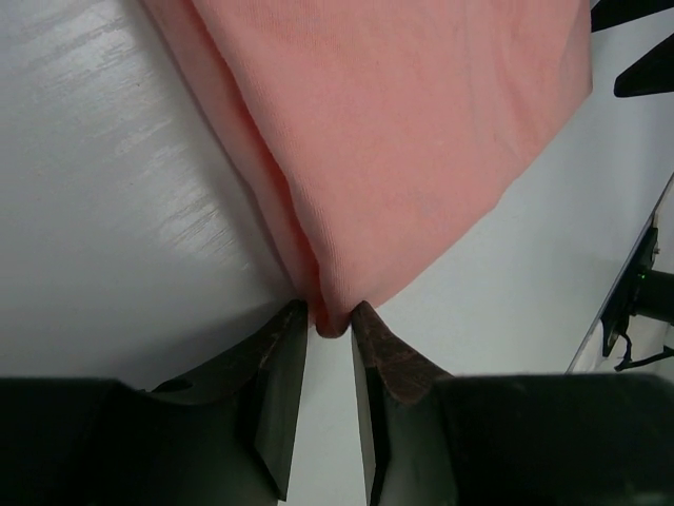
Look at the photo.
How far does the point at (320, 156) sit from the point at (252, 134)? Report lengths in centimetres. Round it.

2

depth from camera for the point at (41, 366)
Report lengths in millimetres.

97

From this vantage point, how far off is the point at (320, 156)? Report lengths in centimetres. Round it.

12

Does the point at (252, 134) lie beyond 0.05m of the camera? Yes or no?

Yes.

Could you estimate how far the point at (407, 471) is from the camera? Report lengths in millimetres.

52

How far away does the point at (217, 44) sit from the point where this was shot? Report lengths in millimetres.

101

